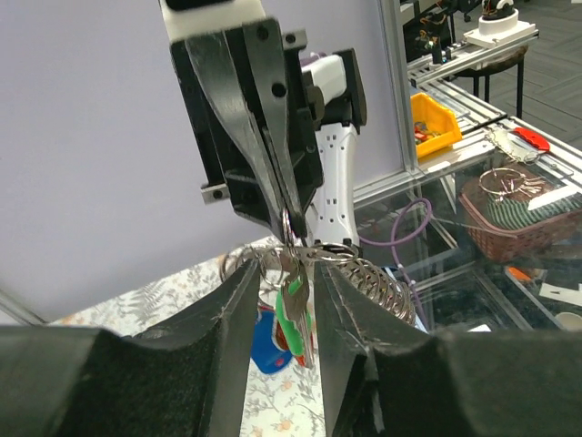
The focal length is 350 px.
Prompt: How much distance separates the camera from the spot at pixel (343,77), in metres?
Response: 0.519 metres or so.

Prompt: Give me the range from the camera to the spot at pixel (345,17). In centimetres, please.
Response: Estimated at 64.0 centimetres.

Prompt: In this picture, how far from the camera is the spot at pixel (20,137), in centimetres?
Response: I'd say 65.3 centimetres.

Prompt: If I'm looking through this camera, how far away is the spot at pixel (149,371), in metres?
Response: 0.042 metres.

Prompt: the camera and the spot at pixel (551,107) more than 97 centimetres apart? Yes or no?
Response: yes

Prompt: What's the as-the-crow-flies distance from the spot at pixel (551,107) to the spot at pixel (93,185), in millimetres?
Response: The distance is about 2659 millimetres.

